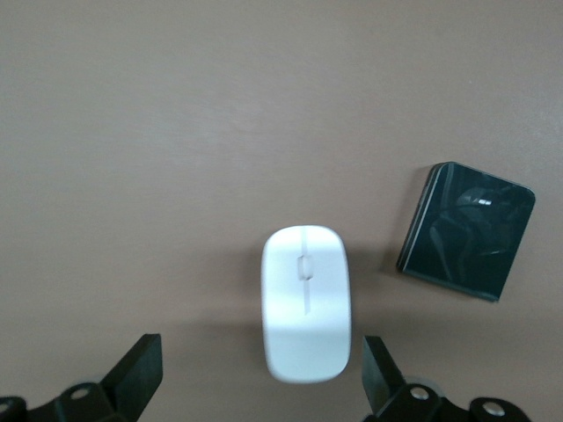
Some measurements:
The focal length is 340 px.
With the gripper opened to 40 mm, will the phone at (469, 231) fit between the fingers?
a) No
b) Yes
a
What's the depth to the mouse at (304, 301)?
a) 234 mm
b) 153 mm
a
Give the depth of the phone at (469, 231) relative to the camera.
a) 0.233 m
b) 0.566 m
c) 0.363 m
a
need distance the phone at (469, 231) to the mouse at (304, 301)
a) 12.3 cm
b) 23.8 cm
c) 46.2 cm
a
